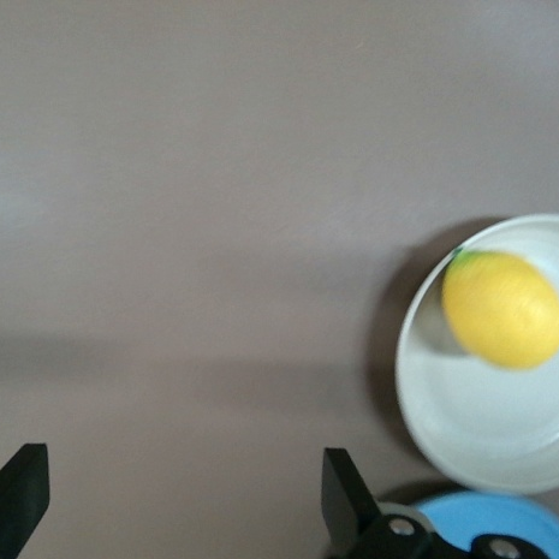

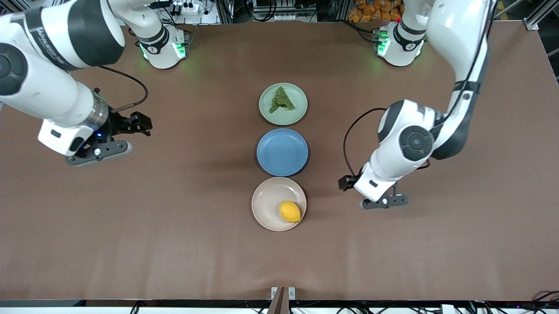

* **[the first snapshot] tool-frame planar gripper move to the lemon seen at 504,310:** right: 18 cm, then up: 4 cm
